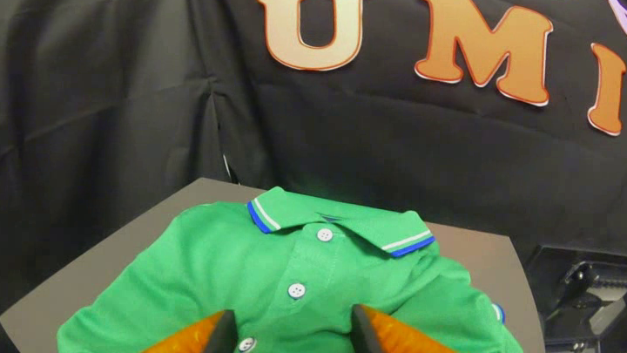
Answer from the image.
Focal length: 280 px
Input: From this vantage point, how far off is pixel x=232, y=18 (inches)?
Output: 28.0 in.
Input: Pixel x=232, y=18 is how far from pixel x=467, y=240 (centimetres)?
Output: Straight line: 88.3 cm.
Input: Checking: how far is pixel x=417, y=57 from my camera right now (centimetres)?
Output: The depth is 62.5 cm.
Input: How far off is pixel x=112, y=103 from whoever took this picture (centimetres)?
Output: 52.2 cm or so.
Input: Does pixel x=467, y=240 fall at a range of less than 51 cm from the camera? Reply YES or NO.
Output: YES
